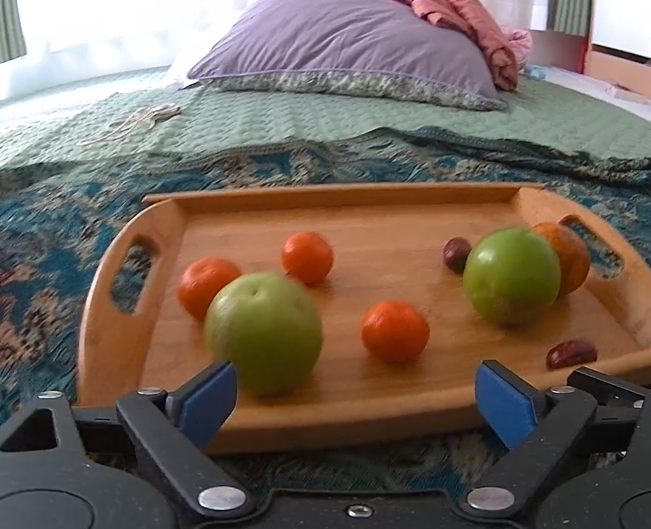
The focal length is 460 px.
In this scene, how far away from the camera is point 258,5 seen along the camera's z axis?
0.972 meters

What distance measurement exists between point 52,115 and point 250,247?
0.928 meters

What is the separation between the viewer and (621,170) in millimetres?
505

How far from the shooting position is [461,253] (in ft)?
1.016

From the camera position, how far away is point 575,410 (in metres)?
0.084

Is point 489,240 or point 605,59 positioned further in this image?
point 605,59

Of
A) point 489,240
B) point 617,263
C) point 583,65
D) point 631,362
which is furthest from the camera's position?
point 583,65

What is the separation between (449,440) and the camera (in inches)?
8.02

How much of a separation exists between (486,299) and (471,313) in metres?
0.027

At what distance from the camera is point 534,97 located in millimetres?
969

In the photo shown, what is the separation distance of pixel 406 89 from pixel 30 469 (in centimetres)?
90.9

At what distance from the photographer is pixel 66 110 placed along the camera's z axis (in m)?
0.959

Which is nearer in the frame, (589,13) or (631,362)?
(631,362)

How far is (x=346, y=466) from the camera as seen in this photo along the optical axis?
194 millimetres

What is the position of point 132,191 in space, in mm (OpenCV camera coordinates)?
(-204, -75, 449)

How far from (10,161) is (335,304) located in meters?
0.620

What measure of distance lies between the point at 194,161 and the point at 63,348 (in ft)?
1.022

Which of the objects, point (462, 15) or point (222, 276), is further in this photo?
point (462, 15)

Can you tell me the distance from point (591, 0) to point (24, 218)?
1911mm

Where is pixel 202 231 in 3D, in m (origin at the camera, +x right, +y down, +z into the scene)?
(-0.102, -0.027, 0.369)

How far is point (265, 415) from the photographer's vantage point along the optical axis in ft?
0.619

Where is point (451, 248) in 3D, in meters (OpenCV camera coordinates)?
(0.089, -0.011, 0.314)

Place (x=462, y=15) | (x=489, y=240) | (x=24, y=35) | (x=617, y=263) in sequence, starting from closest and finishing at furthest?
(x=489, y=240), (x=617, y=263), (x=462, y=15), (x=24, y=35)
